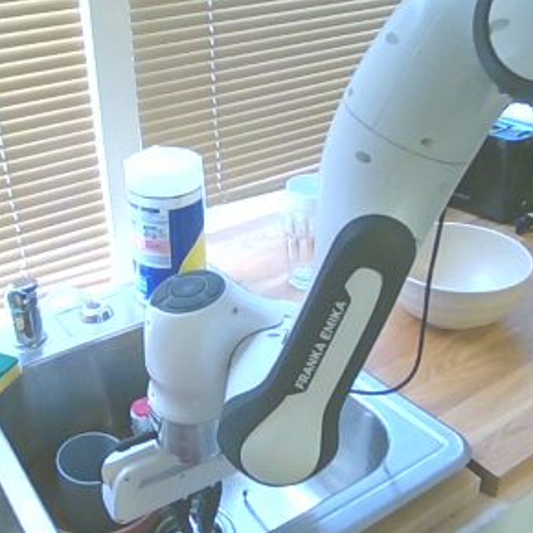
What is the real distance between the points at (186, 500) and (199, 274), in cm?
26.7
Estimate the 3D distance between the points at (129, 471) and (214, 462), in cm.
16.6
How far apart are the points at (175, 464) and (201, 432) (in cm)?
17.7
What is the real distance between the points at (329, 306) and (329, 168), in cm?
9.6
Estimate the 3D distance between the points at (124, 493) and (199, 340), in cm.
19.1
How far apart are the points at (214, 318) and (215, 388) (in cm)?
6.2
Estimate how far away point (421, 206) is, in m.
0.510
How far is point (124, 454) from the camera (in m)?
0.715
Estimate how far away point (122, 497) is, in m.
0.716
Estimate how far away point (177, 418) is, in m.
0.690
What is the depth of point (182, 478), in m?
0.750
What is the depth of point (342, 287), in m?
0.499
